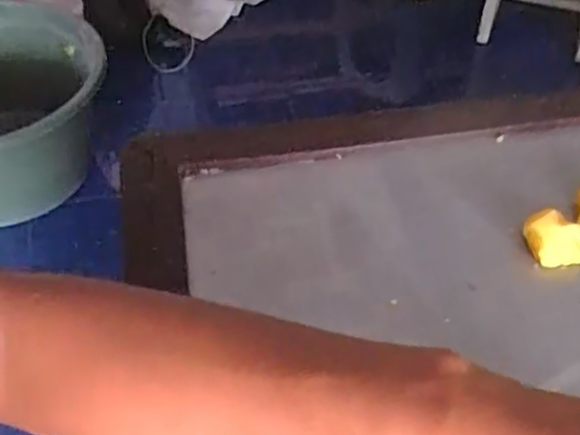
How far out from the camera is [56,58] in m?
1.56

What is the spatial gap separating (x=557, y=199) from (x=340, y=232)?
0.15 meters

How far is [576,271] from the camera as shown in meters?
0.44

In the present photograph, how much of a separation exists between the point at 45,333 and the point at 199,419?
3.08 inches

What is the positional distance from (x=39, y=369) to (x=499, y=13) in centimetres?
182.9

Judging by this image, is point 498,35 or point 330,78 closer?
point 498,35

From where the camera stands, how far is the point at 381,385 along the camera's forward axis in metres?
0.30

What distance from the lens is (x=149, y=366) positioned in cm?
31.6

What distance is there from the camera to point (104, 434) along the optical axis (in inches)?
13.04

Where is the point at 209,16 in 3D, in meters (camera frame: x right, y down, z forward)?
(-0.232, -0.579, 2.050)

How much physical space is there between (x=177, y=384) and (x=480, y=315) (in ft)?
0.62

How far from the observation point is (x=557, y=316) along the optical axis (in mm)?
410

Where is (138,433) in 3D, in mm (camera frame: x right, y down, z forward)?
(-70, 99, 328)

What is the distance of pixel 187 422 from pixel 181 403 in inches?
0.42

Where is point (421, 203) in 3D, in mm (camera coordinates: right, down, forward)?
(88, -10, 472)

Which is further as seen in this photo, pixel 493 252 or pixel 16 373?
pixel 493 252

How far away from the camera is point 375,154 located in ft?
1.65

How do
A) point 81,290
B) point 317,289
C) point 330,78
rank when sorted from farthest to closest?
point 330,78 > point 317,289 > point 81,290

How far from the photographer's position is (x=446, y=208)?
1.547 ft

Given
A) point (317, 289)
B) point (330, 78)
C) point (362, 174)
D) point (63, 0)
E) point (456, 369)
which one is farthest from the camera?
point (330, 78)

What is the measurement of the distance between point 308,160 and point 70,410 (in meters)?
0.25

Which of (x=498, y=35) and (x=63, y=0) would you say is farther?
(x=498, y=35)

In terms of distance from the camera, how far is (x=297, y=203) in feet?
1.55
